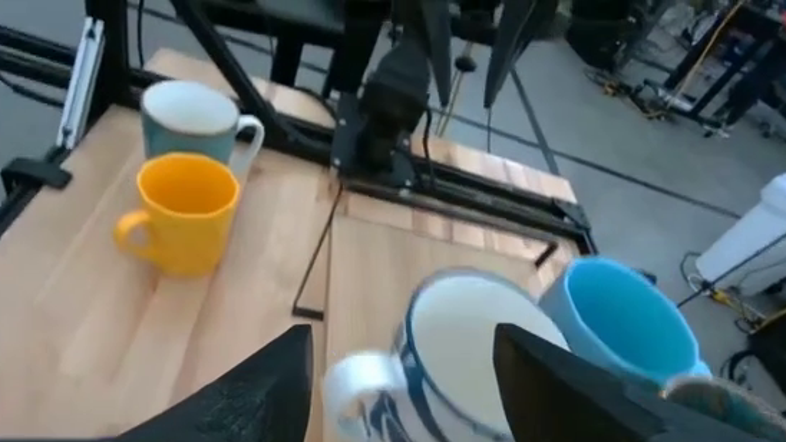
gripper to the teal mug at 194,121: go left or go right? left
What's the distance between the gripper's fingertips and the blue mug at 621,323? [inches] 10.1
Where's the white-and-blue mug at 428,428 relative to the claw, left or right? right
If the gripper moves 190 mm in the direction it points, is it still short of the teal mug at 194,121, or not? Yes.
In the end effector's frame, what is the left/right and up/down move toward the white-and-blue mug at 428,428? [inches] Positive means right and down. [0.6, 3.1]
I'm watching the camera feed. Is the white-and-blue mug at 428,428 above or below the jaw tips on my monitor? Below.
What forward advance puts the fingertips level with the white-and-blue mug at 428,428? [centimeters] 6.1
